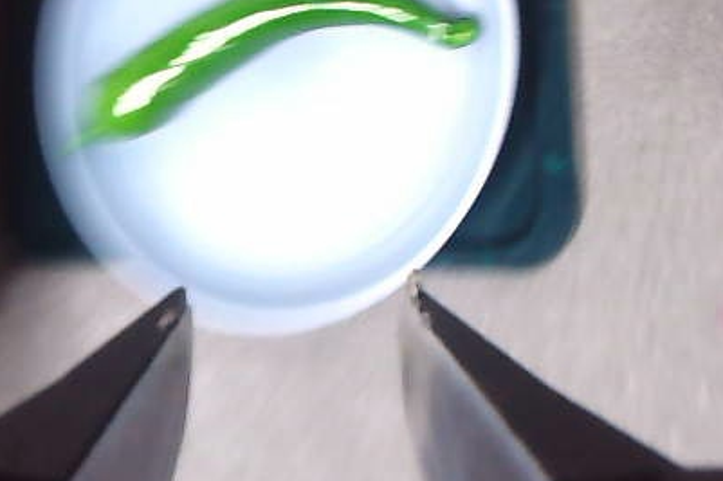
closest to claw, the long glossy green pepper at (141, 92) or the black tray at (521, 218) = The black tray
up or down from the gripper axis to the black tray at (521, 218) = Down
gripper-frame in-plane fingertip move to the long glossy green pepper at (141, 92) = Left by 62 mm, down by 22 mm
